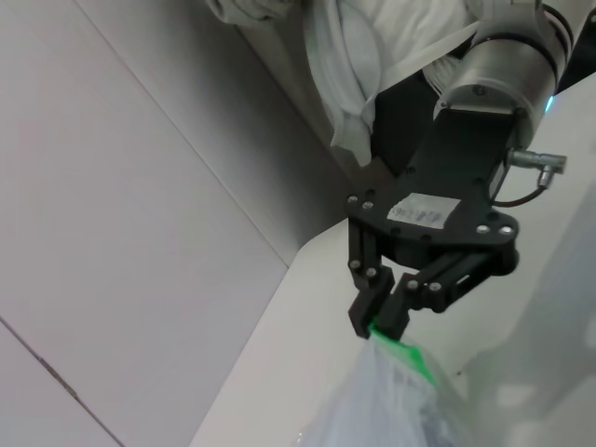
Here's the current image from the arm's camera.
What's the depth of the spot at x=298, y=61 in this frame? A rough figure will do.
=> About 0.93 metres from the camera.
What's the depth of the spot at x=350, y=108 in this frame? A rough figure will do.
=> About 0.75 metres from the camera.
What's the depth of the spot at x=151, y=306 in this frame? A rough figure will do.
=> About 0.59 metres from the camera.
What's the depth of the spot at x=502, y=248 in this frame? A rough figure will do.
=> About 0.24 metres from the camera.
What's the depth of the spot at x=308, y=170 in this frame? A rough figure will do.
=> About 0.96 metres from the camera.
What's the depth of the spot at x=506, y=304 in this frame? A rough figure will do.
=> About 0.39 metres from the camera.
